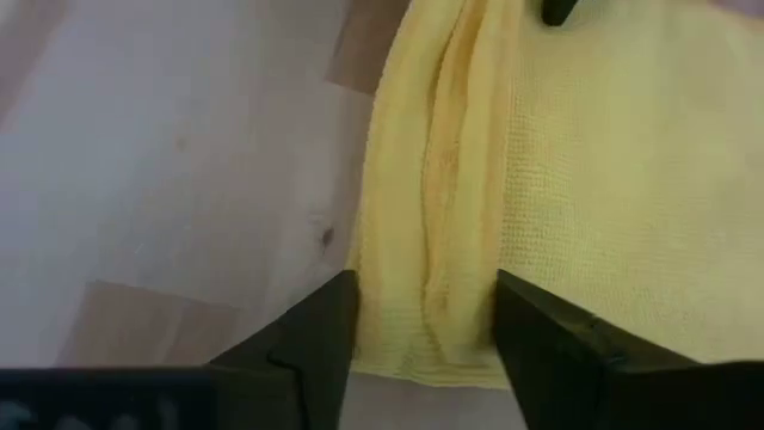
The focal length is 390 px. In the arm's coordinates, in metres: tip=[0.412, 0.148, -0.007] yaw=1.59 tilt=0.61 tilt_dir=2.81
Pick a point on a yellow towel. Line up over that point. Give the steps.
Yellow towel: at (564, 169)
Where the gripper would land: (418, 282)
Error right in the picture ≈ 0.051 m
Error up in the picture ≈ 0.037 m
Picture right, in the arm's axes = (cos(yaw), sin(yaw)) = (cos(1.59), sin(1.59)) = (-0.019, 1.000)
Picture up, in the arm's axes = (-sin(yaw), cos(yaw)) = (-1.000, -0.019)
Move = error right × picture right + error up × picture up = 0.051 × (-0.019, 1.000) + 0.037 × (-1.000, -0.019) = (-0.038, 0.050) m
Target = tip + move = (0.412, 0.148) + (-0.038, 0.050) = (0.374, 0.198) m
Distance to move = √((-0.038)² + 0.050²) = 0.063 m
Lined up before moving (within 0.02 m)? 0.063 ≥ 0.02, so no
